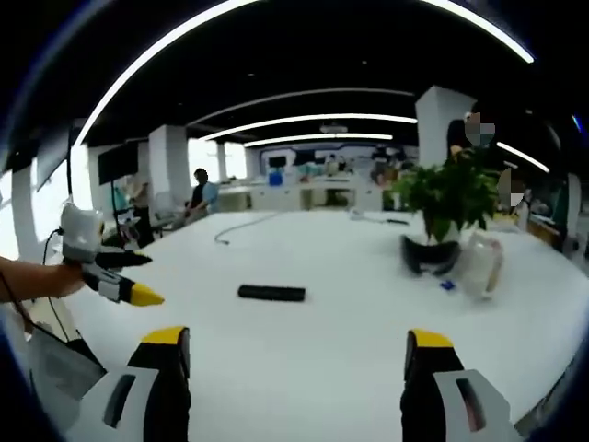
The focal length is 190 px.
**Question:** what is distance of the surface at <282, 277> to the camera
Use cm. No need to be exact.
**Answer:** 48 cm

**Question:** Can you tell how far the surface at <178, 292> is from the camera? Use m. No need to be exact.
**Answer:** 0.41 m

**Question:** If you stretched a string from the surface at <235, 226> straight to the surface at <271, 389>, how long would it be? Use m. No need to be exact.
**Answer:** 0.86 m

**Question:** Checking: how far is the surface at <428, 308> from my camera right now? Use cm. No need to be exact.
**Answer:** 30 cm

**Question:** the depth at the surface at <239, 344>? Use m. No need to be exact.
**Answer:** 0.28 m

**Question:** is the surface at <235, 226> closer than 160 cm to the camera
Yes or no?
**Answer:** yes

